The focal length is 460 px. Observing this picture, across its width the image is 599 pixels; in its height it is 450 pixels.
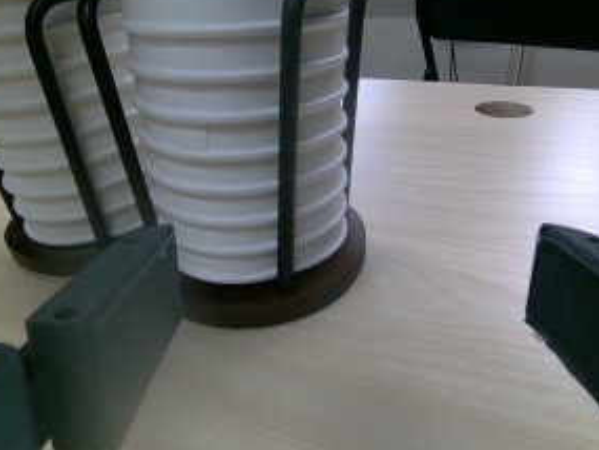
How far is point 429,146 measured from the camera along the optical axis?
13.46 inches

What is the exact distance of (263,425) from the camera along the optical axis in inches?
5.94

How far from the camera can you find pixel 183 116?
157 millimetres

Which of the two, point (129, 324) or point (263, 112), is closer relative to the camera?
point (129, 324)

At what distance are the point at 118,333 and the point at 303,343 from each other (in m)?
0.113

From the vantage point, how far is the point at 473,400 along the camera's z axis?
0.497ft

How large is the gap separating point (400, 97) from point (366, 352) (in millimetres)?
339

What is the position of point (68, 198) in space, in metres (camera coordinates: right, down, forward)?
(-0.110, -0.013, 0.221)

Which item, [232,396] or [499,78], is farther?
[499,78]

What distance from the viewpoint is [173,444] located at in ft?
0.483

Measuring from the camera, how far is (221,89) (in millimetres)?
152

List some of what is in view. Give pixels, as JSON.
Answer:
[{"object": "wire posts", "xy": [291, 127]}]

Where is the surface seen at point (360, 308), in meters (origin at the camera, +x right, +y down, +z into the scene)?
(0.026, 0.036, 0.196)

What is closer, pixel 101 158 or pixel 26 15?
pixel 26 15

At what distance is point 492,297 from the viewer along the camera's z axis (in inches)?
7.64

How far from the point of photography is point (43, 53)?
0.593 ft

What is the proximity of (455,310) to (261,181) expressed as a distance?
0.316 feet

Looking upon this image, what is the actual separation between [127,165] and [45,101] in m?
0.045
